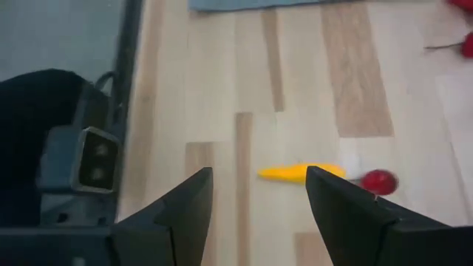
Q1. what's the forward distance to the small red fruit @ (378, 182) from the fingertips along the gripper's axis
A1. Something like 5.5 cm.

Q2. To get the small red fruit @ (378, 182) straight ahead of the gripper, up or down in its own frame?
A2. It's down in the gripper's frame.

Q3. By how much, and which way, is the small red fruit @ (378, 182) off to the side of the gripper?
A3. Maybe 9.3 cm right.

